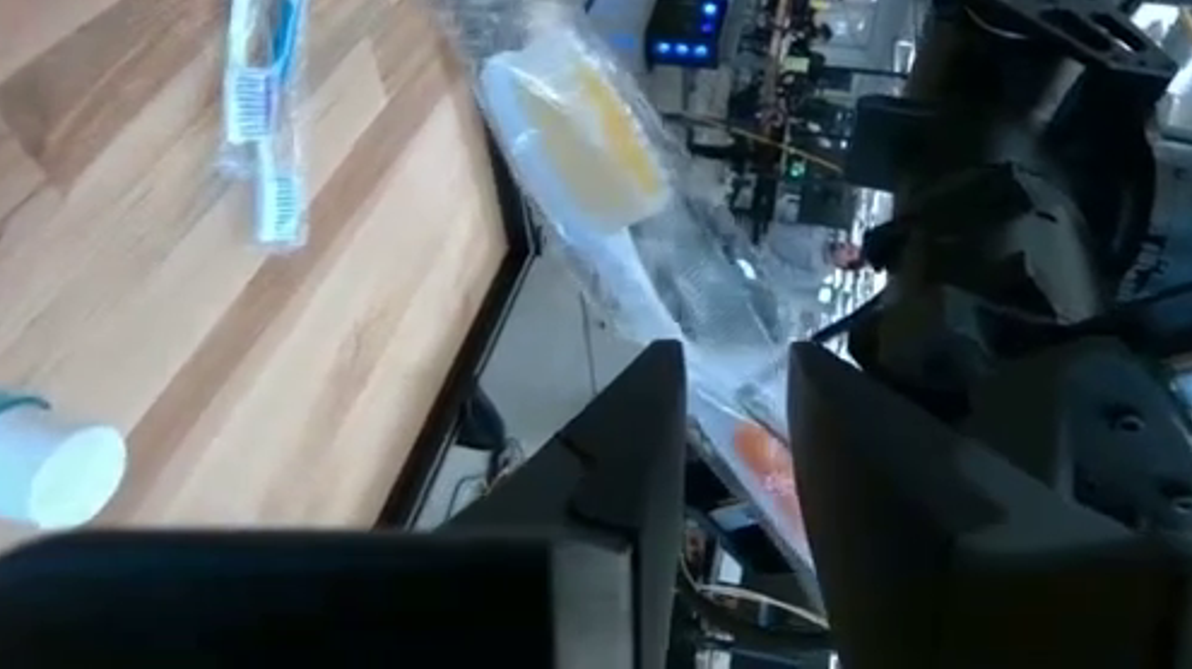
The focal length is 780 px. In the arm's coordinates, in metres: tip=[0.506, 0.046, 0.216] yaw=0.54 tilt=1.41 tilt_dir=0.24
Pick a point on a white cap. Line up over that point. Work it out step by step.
White cap: at (39, 472)
Where the gripper would land: left of the image
Offset right in the image ≈ -0.004 m
Offset up in the image ≈ -0.053 m
Image right, in the arm's axes = (cos(yaw), sin(yaw)) = (cos(0.54), sin(0.54)) = (0.858, 0.514)
Image up, in the arm's axes = (-sin(yaw), cos(yaw)) = (-0.514, 0.858)
Move = offset right × image right + offset up × image up = -0.004 × (0.858, 0.514) + (-0.053) × (-0.514, 0.858) = (0.024, -0.048) m
Goal = tip + move = (0.506, 0.046) + (0.024, -0.048) = (0.530, -0.002) m
Distance to move = √(0.024² + (-0.048)²) = 0.054 m
Lined up to begin with (within 0.02 m)? 0.054 ≥ 0.02, so no
